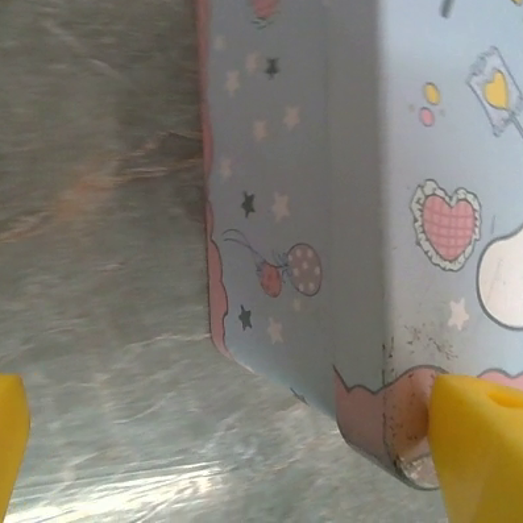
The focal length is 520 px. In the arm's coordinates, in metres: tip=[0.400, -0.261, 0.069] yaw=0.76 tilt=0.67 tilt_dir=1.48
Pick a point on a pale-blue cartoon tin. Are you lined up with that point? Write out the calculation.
Pale-blue cartoon tin: pixel (398, 88)
Where the gripper would land if lowered straight down: (121, 329)
Error right in the picture ≈ 0.025 m
Error up in the picture ≈ 0.055 m
Picture right, in the arm's axes = (cos(yaw), sin(yaw)) = (cos(0.76), sin(0.76)) = (0.725, 0.689)
Picture up, in the arm's axes = (-sin(yaw), cos(yaw)) = (-0.689, 0.725)
Move = error right · picture right + error up · picture up = 0.025 · (0.725, 0.689) + 0.055 · (-0.689, 0.725) = (-0.020, 0.057) m
Goal = tip + move = (0.400, -0.261) + (-0.020, 0.057) = (0.380, -0.204) m
Length of the move = √((-0.020)² + 0.057²) = 0.060 m
Lined up (within 0.02 m)? 0.060 ≥ 0.02, so no
